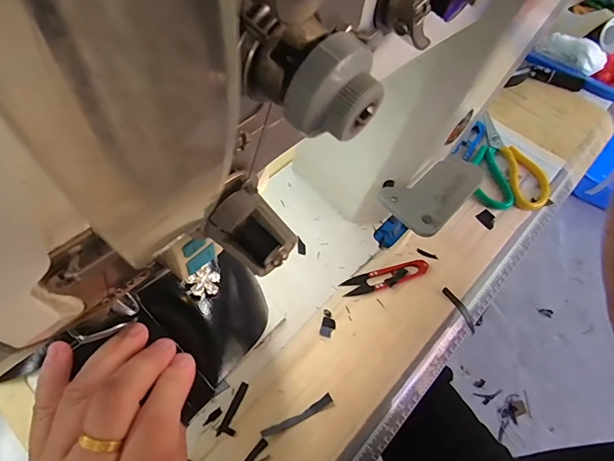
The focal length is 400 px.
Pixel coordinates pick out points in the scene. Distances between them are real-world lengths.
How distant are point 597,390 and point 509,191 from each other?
0.910m

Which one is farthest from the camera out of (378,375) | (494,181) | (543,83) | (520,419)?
(520,419)

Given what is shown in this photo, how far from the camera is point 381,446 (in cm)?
39.2

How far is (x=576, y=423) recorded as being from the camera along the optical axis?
3.473ft

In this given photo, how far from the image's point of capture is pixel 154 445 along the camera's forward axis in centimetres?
18.5

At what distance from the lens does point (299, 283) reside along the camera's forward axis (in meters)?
0.449

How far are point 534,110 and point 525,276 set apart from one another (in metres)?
0.904

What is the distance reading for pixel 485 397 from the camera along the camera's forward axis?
1124 mm

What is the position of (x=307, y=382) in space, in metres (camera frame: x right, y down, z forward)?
(0.000, 0.153, 0.405)

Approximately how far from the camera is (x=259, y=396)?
0.394m

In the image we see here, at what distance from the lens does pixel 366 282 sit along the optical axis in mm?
461

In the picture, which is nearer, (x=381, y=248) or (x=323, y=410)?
(x=323, y=410)

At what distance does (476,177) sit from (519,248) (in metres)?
0.141

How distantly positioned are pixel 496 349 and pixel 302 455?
101.5 centimetres

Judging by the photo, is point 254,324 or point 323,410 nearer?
point 254,324

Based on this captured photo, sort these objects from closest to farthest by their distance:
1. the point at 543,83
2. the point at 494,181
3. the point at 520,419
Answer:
1. the point at 494,181
2. the point at 543,83
3. the point at 520,419

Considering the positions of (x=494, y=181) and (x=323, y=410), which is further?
(x=494, y=181)

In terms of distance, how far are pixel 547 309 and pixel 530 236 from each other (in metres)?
0.939

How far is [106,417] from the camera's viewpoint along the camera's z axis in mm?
182

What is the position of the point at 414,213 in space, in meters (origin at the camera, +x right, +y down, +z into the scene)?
(0.107, -0.017, 0.404)

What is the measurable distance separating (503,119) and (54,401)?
25.06 inches

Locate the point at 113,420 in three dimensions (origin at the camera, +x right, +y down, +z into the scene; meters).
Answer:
(-0.088, 0.086, 0.183)

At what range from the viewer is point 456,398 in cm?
62.1
